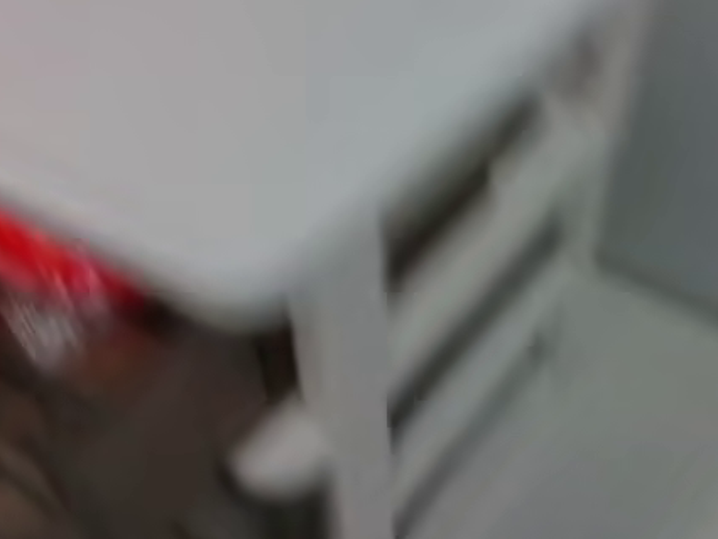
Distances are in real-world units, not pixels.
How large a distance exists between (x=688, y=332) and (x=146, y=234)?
14.82 inches

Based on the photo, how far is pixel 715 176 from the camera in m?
0.53

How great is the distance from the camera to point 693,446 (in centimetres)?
51.8

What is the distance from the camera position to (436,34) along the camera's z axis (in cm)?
29.5

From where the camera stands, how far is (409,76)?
0.936 ft

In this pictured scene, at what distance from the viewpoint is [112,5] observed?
0.29 m

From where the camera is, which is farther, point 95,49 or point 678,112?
point 678,112

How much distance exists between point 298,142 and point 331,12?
0.05 meters

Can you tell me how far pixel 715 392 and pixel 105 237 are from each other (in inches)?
14.81

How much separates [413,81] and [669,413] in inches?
12.12

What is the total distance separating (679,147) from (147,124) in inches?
13.39

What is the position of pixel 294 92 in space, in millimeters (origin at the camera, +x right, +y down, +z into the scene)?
(-17, -47, 280)

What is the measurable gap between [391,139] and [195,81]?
0.179ft

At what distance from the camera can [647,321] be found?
0.56 meters

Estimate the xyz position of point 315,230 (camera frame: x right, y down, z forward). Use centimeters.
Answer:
(-1.1, -1.0, 26.1)

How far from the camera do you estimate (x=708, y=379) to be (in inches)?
21.23

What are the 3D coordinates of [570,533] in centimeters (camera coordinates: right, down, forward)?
(9.9, 12.3, 49.2)

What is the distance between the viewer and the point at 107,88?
27.8 centimetres

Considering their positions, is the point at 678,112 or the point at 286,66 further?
the point at 678,112

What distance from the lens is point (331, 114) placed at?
0.28 m
